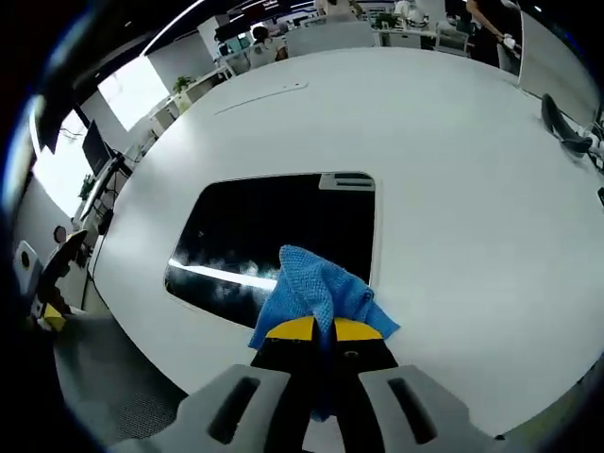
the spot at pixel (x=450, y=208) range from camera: 0.150 meters
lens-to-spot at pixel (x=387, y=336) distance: 0.112 meters
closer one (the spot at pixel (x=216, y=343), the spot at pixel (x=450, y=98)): The spot at pixel (x=216, y=343)
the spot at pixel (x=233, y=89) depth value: 0.627 meters
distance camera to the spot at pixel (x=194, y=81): 2.855 meters
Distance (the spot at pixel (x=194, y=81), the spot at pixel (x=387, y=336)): 5.056 meters
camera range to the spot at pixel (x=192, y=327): 0.155 meters
